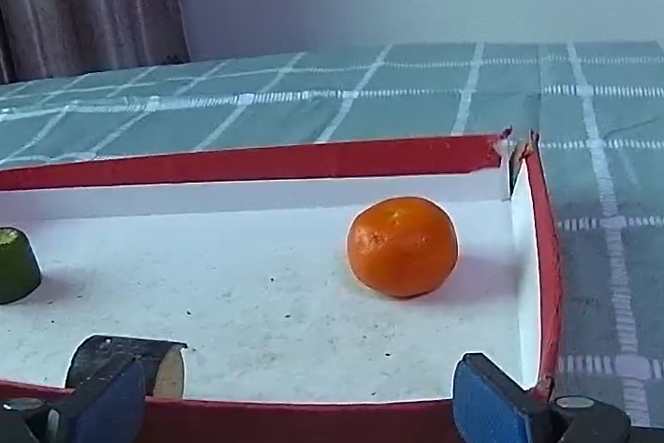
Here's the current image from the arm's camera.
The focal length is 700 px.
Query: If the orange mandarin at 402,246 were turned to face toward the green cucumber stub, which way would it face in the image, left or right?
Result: Left.
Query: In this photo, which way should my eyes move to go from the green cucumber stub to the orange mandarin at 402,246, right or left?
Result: Right.
